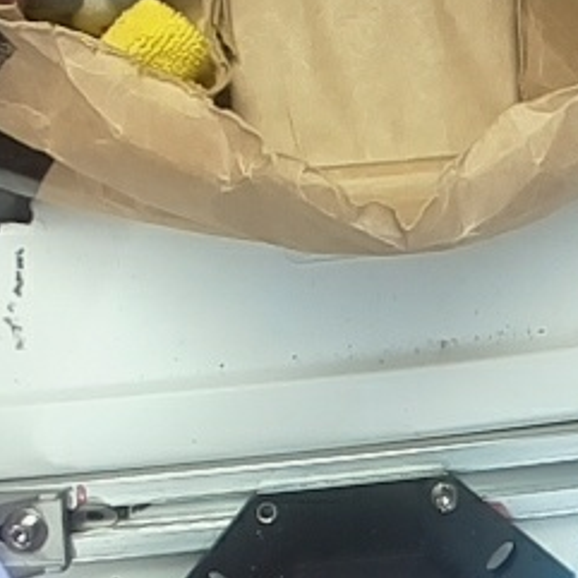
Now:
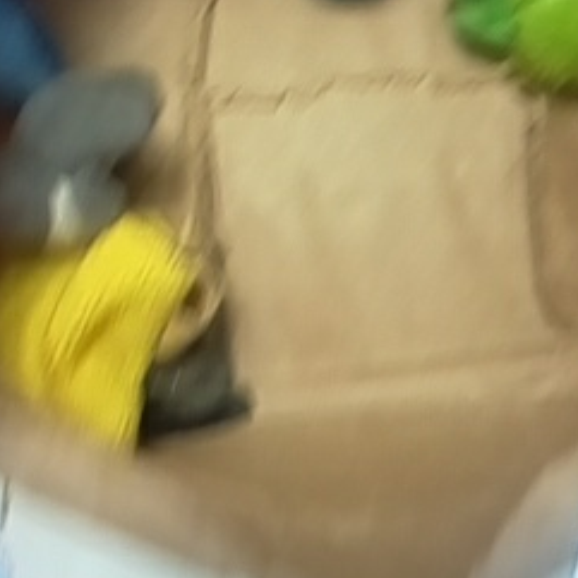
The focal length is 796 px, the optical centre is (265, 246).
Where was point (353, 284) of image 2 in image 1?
[349, 91]
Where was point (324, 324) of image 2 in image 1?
[321, 126]
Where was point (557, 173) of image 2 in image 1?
[536, 1]
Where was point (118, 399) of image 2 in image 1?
hidden
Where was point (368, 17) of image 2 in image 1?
out of view
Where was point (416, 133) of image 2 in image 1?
out of view
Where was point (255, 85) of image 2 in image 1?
out of view
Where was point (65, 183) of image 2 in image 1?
out of view
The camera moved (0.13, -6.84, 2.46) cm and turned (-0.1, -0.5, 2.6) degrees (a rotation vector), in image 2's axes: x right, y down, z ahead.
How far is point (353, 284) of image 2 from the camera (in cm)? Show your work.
Same point in image 1: (349, 91)
Lens distortion: small
With the camera's turn undone = (349, 91) rotated by (0.1, 0.5, -2.6) degrees = (349, 86)
Shift in y = 86 - 284 = -198 px
Pixels from centre = 86 - 246 = -160 px
Depth = (focal length * move down - pixels from centre * move ahead) / shift = (796 * (-6.84) - (-160) * 2.46) / (-198) = (-5444.64 - (-393.6)) / (-198) = -5051.04 / (-198) = 25.5 cm
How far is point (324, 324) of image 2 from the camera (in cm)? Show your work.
Same point in image 1: (321, 126)
Lens distortion: small
With the camera's turn undone = (321, 126) rotated by (0.1, 0.5, -2.6) degrees = (322, 122)
Shift in y = 122 - 324 = -202 px
Pixels from centre = 122 - 246 = -124 px
Depth = (focal length * move down - pixels from centre * move ahead) / shift = (796 * (-6.84) - (-124) * 2.46) / (-202) = (-5444.64 - (-305.04)) / (-202) = -5139.6 / (-202) = 25.4 cm
